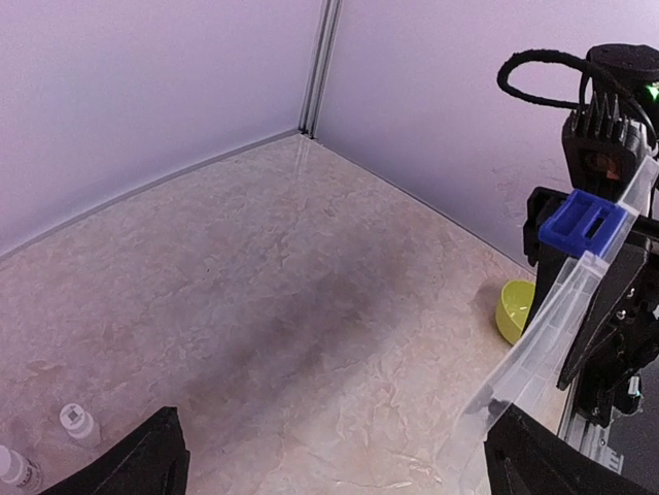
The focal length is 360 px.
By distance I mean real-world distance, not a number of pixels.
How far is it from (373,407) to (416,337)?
117 millimetres

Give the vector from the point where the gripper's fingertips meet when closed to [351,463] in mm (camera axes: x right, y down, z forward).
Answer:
(19, 158, 217)

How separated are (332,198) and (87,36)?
1.554ft

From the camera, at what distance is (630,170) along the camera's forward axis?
11.4cm

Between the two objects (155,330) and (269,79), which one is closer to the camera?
(155,330)

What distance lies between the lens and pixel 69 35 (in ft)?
1.09

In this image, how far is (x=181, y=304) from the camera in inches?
16.04

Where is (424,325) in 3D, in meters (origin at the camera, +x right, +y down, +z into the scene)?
(0.124, 0.102, 0.461)

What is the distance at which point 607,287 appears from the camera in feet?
0.47

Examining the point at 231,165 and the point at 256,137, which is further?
the point at 256,137

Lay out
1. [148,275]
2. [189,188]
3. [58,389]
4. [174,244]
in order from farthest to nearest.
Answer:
[189,188] > [174,244] > [148,275] > [58,389]

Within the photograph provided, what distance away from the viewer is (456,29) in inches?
21.87

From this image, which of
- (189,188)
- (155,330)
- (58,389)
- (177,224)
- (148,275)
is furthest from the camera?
(189,188)

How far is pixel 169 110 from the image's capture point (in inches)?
21.53

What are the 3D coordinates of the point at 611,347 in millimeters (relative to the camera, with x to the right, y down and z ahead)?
(406, 143, 404)

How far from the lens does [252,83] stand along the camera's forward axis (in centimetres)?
66.1

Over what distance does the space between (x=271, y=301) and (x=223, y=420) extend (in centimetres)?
16.2

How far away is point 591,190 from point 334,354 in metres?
0.32

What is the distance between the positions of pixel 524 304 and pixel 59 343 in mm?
626

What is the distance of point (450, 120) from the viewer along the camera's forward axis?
65.2cm

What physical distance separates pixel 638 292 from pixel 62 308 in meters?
0.55

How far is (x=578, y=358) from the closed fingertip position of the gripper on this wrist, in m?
0.12

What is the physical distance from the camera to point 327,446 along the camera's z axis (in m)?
0.32

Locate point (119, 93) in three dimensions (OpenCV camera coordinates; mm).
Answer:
(-317, -232, 451)

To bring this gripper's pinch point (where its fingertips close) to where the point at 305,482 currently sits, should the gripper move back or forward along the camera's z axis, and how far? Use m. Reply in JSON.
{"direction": "forward", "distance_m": 0.196}

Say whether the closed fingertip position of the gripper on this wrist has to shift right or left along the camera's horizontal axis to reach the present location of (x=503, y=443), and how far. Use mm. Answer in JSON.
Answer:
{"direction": "right", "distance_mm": 46}

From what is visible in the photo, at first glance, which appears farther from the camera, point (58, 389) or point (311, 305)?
point (311, 305)
